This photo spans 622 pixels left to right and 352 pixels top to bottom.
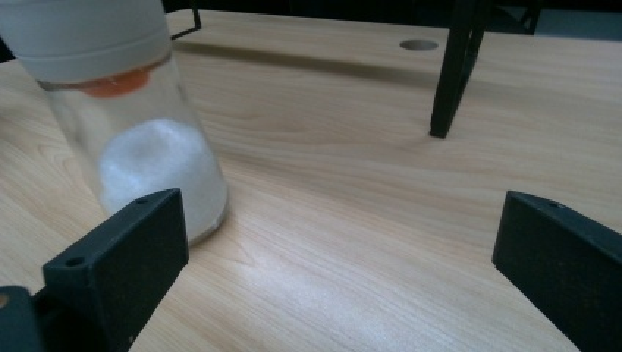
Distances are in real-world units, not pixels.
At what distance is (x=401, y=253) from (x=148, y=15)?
141 millimetres

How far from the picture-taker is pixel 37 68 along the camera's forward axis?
9.9cm

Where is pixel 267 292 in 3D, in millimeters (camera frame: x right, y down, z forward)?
(-19, 51, 139)

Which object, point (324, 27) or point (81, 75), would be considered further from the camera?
point (324, 27)

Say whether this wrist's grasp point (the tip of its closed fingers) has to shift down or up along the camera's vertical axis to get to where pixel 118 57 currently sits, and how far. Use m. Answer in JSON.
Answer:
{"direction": "up", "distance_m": 0.045}

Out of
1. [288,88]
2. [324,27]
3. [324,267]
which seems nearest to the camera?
[324,267]

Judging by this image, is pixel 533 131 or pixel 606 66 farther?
pixel 606 66

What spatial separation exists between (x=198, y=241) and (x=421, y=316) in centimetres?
10.8

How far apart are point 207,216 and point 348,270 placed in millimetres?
71

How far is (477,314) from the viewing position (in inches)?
5.00

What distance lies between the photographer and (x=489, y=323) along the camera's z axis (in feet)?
0.407

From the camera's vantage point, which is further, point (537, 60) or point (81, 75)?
point (537, 60)

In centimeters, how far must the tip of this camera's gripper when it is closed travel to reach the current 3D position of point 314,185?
8.2

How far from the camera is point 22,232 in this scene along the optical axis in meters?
0.172

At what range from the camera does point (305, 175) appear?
20.2 centimetres

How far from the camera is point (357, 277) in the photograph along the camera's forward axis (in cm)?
14.3

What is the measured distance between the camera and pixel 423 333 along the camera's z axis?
0.400 feet

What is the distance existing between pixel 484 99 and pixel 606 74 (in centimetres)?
14.1

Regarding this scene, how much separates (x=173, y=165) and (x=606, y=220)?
0.699 ft

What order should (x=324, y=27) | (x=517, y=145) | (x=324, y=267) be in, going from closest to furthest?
(x=324, y=267) < (x=517, y=145) < (x=324, y=27)

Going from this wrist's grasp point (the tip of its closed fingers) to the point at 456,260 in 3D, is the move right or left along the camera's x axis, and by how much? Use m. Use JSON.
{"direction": "right", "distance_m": 0.059}

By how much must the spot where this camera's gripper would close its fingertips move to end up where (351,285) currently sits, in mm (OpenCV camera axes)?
(9, 41, 27)

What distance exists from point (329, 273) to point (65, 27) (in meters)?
0.130

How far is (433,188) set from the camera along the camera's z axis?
0.615 ft

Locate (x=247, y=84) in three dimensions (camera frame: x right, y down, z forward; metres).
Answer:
(-0.065, -0.093, 0.324)

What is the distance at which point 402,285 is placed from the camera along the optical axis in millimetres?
139

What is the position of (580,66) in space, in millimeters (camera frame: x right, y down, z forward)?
(276, -112, 325)
